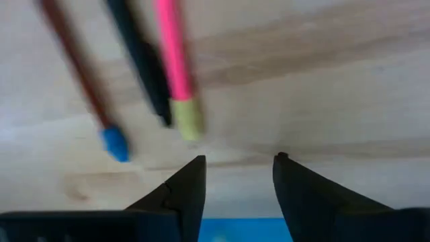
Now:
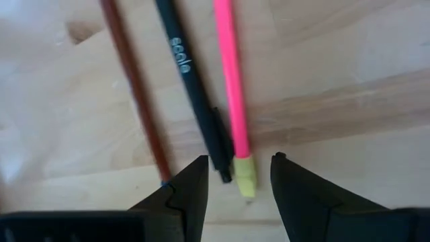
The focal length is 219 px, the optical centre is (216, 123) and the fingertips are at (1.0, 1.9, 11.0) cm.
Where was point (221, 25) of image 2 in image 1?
out of view
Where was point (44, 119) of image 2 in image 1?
out of view
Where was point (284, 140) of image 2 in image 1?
[227, 78]
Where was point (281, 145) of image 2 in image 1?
[223, 85]
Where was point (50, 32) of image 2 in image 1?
out of view
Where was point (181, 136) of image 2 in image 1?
[116, 78]
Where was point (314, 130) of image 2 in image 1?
[259, 67]
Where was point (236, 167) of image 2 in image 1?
[176, 110]
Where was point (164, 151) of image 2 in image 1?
[100, 98]
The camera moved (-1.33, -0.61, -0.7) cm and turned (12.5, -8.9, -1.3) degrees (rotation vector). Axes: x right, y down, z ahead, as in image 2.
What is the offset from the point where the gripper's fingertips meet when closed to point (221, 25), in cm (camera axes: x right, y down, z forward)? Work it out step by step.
In image 1: out of view, so can't triangulate
Depth by eye ≈ 10.2 cm
Right of the camera = (x - centre x) · depth / focal length = (221 - 216) · 10.2 / 219 = 0.2 cm
Down from the camera = (y - centre y) · depth / focal length = (25 - 123) · 10.2 / 219 = -4.6 cm
Offset = (right, down, depth) - fingertips = (0.2, -4.6, 10.2) - (1.0, 1.9, 11.0) = (-0.8, -6.5, -0.8) cm
Between the fingers? no
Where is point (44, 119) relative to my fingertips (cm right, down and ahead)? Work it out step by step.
In image 1: out of view, so can't triangulate
Depth by eye ≈ 19.9 cm
Right of the camera ≈ -16.0 cm
Down from the camera ≈ -0.4 cm
Offset = (right, down, depth) - fingertips = (-16.0, -0.4, 19.9) - (1.0, 1.9, 11.0) = (-17.0, -2.3, 8.9) cm
Between the fingers? no
